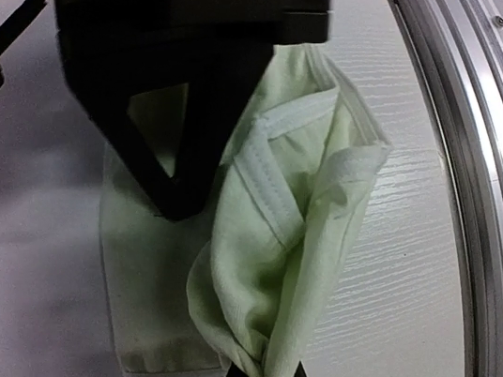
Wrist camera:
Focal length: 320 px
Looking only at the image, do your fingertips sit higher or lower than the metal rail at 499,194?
Lower.
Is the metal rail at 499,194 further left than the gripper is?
No.
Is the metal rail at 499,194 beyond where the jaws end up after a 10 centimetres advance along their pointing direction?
No.
